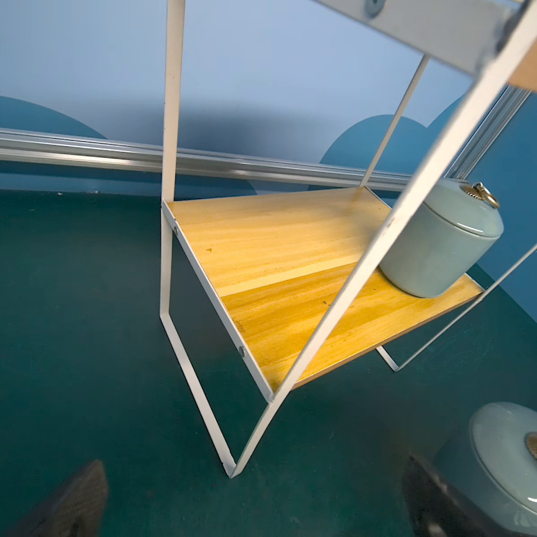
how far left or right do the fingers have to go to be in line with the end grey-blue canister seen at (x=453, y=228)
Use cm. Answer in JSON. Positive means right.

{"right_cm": 15.3}

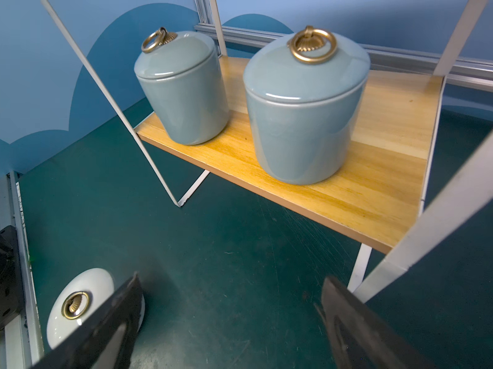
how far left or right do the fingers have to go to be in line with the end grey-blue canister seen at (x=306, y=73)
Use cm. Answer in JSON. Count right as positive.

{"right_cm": 4.3}

